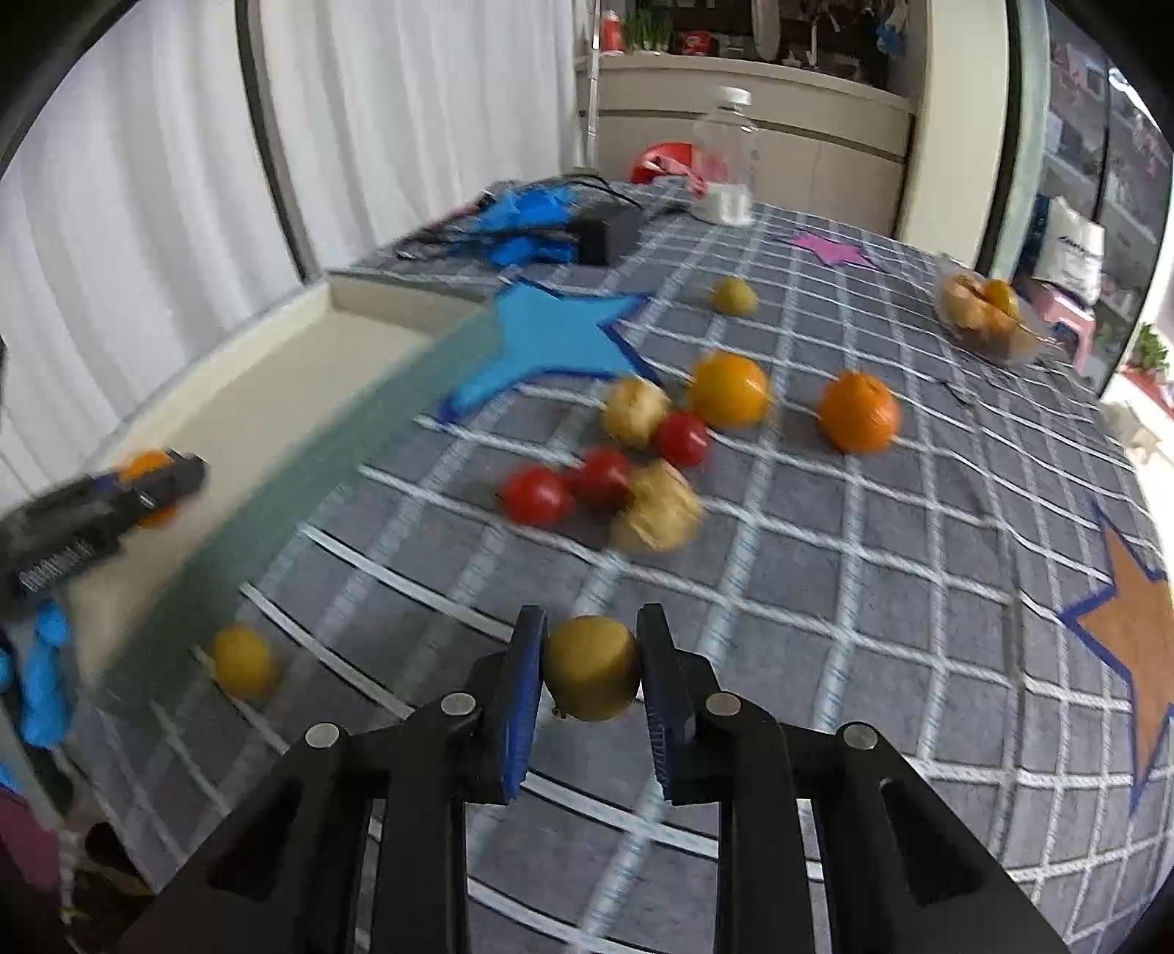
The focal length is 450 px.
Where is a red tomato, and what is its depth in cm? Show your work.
Location: (682, 439)
Opposite edges: (660, 425), (706, 453)
Apparent span = sqrt((706 - 660)^2 + (453 - 425)^2) = 54 px
Physical span: about 2.1 cm
Distance = focal length * physical span / apparent span = 450 * 2.1 / 54 = 17.5 cm
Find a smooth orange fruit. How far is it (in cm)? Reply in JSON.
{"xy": [858, 409], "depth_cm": 16.7}
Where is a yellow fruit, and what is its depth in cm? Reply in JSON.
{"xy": [593, 657], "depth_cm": 9.6}
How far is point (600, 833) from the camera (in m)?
0.10
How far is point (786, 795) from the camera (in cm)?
5.1
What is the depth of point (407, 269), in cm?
35.1
